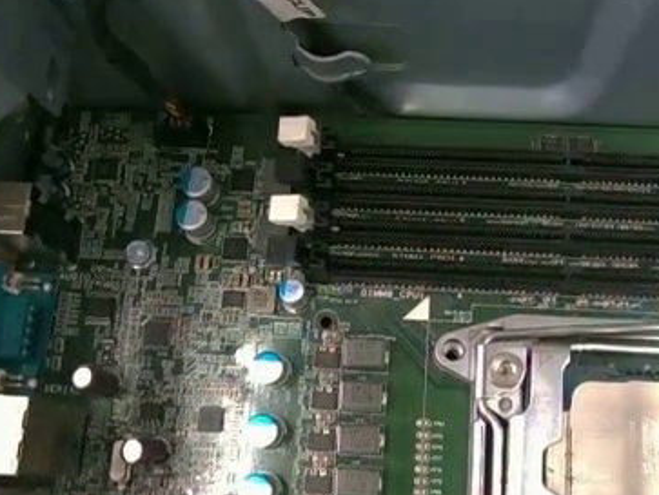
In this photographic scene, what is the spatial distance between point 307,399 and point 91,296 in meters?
0.063

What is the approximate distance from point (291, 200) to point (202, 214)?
0.027 m

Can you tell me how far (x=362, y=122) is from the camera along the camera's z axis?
0.199m

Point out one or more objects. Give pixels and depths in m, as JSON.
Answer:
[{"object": "cpu", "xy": [650, 479], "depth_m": 0.155}]

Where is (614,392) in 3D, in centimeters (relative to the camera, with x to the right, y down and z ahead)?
(6.7, 3.4, 16.2)

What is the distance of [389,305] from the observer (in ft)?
0.601

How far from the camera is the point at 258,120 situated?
20.4 centimetres

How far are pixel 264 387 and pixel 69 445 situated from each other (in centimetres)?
4.8

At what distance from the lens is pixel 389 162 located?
0.631ft

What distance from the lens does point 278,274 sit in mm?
183

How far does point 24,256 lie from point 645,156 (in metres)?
0.162

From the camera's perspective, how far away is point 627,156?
0.606ft

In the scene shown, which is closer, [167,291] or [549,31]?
[549,31]

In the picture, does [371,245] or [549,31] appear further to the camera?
[371,245]

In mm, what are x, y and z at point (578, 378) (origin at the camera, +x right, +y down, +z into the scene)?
(60, 31, 167)

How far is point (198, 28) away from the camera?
0.566 feet

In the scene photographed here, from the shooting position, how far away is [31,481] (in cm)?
16.8

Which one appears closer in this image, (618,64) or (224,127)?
(618,64)
